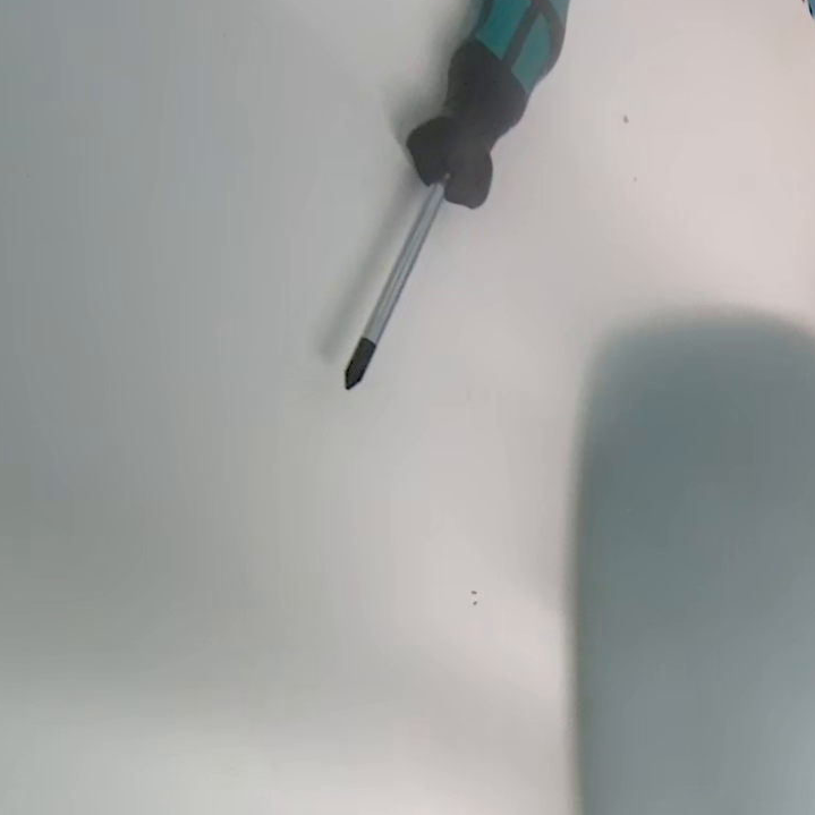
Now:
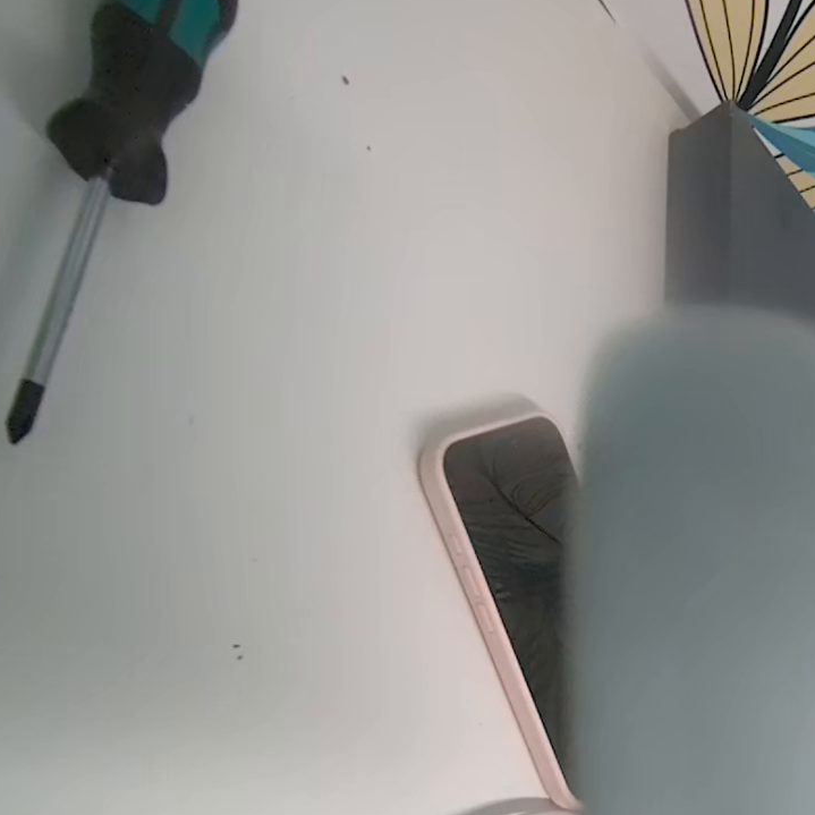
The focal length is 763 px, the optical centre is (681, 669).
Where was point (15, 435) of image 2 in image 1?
[348, 383]
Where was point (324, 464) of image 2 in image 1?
[564, 446]
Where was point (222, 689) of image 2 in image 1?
[459, 627]
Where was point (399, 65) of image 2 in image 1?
[670, 110]
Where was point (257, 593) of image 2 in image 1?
[497, 549]
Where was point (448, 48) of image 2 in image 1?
[710, 98]
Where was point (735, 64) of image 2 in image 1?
out of view
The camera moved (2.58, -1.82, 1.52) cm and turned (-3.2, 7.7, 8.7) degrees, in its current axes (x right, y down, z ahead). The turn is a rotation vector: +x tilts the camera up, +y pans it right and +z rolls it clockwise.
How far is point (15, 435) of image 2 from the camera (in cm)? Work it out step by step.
Match in image 1: (348, 383)
Lens distortion: small, but non-square pixels can throw off triangulation
Depth by eye ≈ 18.4 cm
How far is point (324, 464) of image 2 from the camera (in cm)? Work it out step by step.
Match in image 1: (564, 446)
Lens distortion: small, but non-square pixels can throw off triangulation
Depth by eye ≈ 25.3 cm
